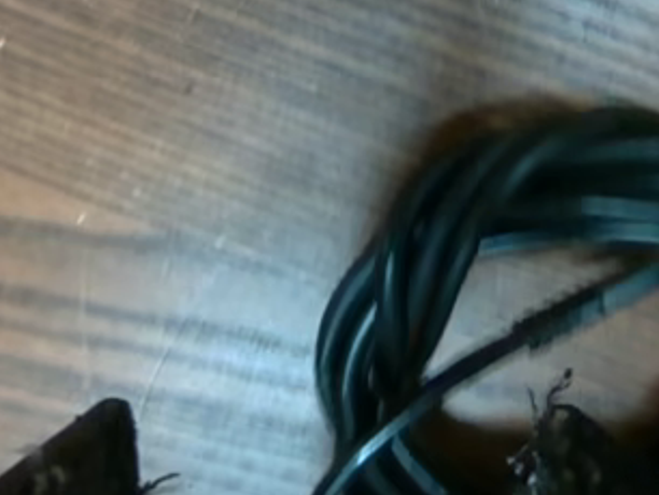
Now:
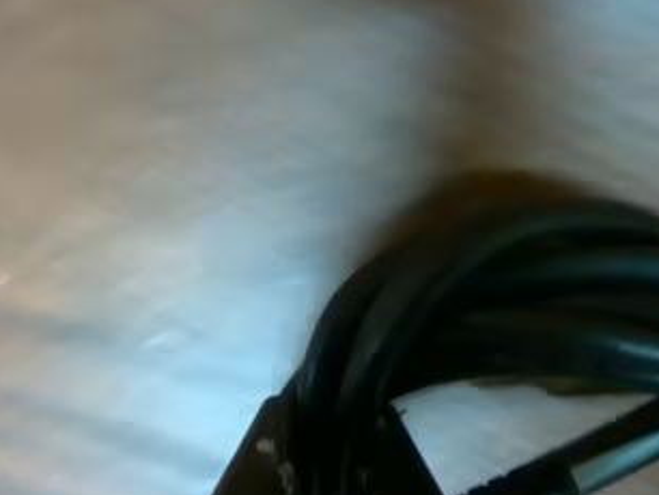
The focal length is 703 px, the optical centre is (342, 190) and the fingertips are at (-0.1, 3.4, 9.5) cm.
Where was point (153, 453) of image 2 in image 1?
[221, 339]
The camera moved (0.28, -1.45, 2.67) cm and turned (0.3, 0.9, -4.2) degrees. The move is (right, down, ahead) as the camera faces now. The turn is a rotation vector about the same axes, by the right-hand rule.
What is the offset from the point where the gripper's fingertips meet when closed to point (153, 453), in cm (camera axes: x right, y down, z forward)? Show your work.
Same point in image 1: (221, 339)
Lens distortion: small
With the camera's turn undone = (221, 339) rotated by (-0.3, -0.9, 4.2) degrees = (199, 334)
Disparity in y = 334 - 453 = -119 px
Pixels from centre = 334 - 190 = 144 px
Depth = (focal length * move down - pixels from centre * move ahead) / disparity = (703 * (-1.45) - 144 * 2.67) / (-119) = (-1019.35 - 384.48) / (-119) = -1403.83 / (-119) = 11.8 cm
Right of the camera = (x - centre x) * depth / focal length = (153 - 342) * 11.8 / 703 = -3.2 cm
Down from the camera = (y - centre y) * depth / focal length = (453 - 190) * 11.8 / 703 = 4.4 cm
Offset = (right, down, depth) - fingertips = (-3.2, 4.4, 11.8) - (-0.1, 3.4, 9.5) = (-3.1, 1.0, 2.3) cm
Is that point where the fingertips would close? no
